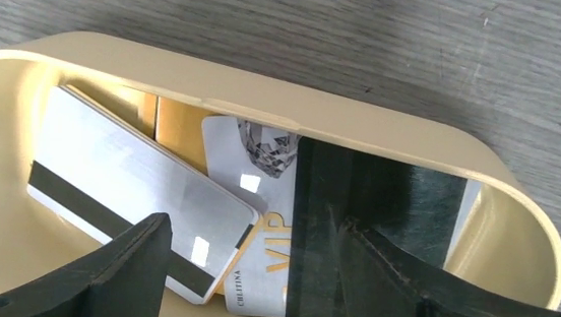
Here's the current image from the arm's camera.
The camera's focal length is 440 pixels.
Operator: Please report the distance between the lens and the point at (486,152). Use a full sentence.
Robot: By my estimate, the point at (486,152) is 12.7cm from the camera.
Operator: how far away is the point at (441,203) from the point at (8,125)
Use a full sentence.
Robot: The point at (8,125) and the point at (441,203) sit about 15.2cm from each other.
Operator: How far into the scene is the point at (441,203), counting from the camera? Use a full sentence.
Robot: The distance from the camera to the point at (441,203) comes out to 14.3cm.
